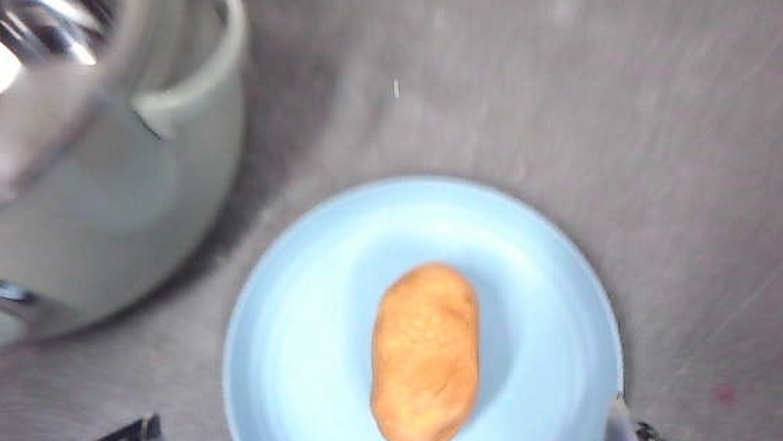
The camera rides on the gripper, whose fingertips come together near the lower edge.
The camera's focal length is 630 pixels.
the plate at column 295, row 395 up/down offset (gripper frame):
Down by 9.3 cm.
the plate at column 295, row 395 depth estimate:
33.9 cm.
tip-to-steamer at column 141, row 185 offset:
Left by 11.0 cm, up by 2.1 cm, forward by 16.9 cm.
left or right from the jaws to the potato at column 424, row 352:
Right.
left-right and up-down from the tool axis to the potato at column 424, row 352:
Right by 1.6 cm, down by 4.9 cm.
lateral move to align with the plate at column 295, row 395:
Left by 5.0 cm.
